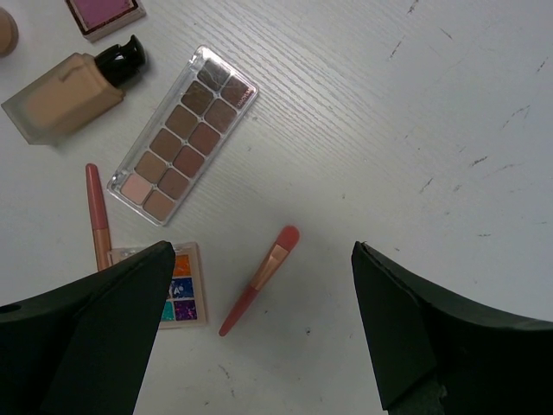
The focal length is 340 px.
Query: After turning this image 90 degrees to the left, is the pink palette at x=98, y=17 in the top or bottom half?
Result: bottom
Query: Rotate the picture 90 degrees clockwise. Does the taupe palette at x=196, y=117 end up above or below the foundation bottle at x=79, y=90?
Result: below
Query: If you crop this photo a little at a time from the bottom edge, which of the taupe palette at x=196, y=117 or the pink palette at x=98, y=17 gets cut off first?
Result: the taupe palette
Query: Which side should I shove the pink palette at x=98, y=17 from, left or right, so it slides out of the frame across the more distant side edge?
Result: left
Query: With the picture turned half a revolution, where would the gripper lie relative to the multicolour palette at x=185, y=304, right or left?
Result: left
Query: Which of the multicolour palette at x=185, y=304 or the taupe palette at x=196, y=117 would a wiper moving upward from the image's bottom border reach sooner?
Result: the multicolour palette
